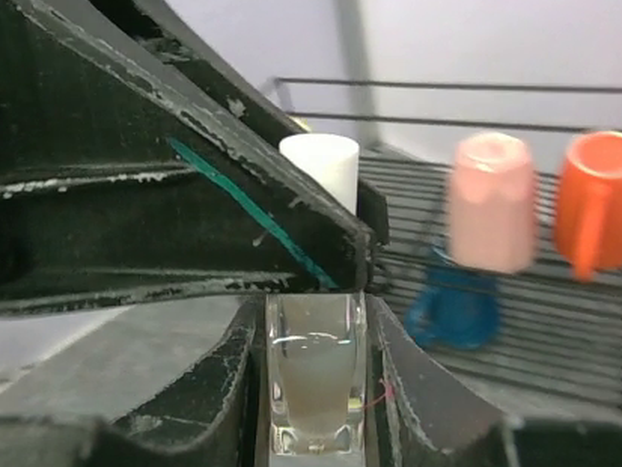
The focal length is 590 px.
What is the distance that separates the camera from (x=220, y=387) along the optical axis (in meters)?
0.090

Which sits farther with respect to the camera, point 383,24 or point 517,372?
point 383,24

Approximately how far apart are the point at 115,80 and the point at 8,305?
0.049m

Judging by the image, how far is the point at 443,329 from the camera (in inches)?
24.85

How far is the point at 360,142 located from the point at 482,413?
0.980 m

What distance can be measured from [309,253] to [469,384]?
559 mm

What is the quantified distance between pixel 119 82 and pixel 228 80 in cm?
3.2

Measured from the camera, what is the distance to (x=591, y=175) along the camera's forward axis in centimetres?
46.2

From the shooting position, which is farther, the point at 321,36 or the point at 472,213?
the point at 321,36

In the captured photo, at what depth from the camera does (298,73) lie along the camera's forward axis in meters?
0.917

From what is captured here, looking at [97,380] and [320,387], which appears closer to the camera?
[320,387]

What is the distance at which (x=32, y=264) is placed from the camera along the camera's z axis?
11.5cm

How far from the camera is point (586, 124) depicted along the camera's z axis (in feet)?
2.239

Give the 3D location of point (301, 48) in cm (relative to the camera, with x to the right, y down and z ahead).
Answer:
(-1.3, -28.3, 90.0)

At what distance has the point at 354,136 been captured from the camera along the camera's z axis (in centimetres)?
103.3

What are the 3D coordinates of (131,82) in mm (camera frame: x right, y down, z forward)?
(-29, -25, 97)

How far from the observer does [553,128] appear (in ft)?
2.326

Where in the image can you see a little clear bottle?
(317, 393)
